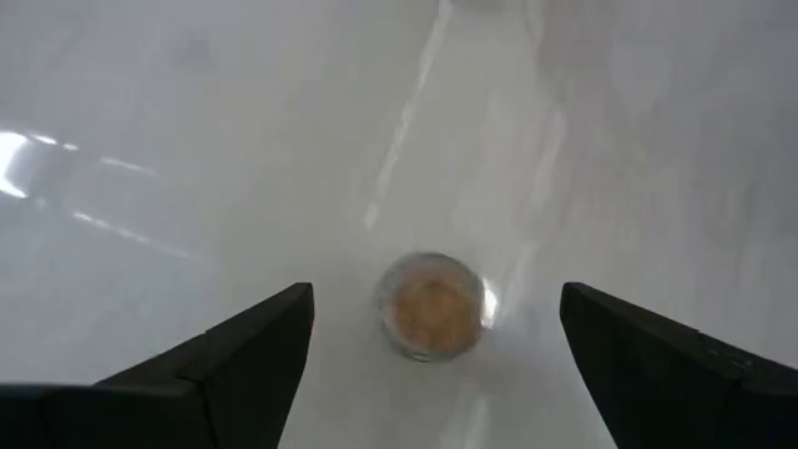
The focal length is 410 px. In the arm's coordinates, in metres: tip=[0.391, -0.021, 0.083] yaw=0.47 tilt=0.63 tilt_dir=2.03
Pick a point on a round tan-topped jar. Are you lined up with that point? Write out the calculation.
Round tan-topped jar: pixel (429, 307)
Spot straight below the gripper: (431, 309)
Error right in the picture: about -0.001 m
Error up in the picture: about 0.000 m
Picture right, in the arm's axes = (cos(yaw), sin(yaw)) = (cos(0.47), sin(0.47)) = (0.892, 0.453)
Picture up, in the arm's axes = (-sin(yaw), cos(yaw)) = (-0.453, 0.892)
Move = error right * picture right + error up * picture up = -0.001 * (0.892, 0.453) + 0.000 * (-0.453, 0.892) = (-0.001, 0.000) m
Target = tip + move = (0.391, -0.021) + (-0.001, 0.000) = (0.390, -0.021) m
Distance to move = sqrt((-0.001)^2 + 0.000^2) = 0.001 m
Lined up (within 0.02 m)? 0.001 < 0.02, so yes
